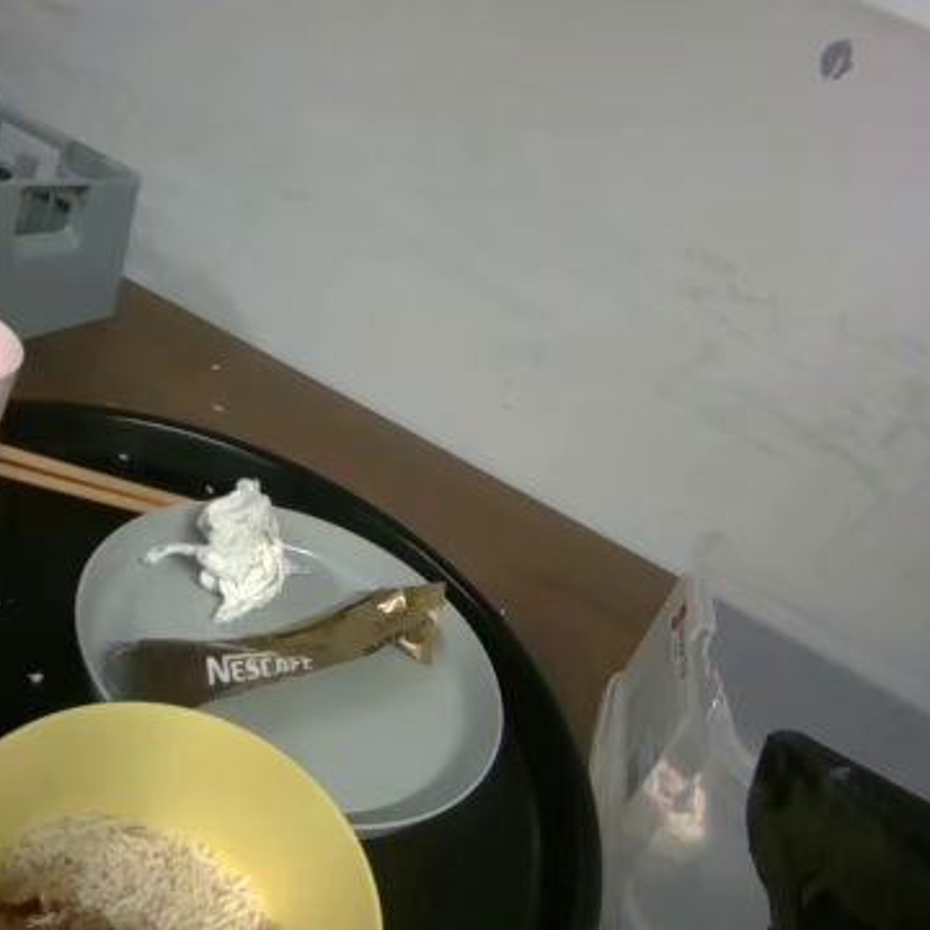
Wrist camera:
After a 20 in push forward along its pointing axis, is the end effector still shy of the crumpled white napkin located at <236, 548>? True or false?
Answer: False
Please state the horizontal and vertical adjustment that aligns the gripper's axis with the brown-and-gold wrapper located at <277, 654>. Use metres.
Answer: Left 0.030 m / down 0.145 m
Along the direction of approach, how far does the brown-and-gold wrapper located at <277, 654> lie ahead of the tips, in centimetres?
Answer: 21.0 cm
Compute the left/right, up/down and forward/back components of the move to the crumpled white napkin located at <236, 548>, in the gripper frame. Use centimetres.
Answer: Left 5.3 cm / down 12.9 cm / forward 26.9 cm
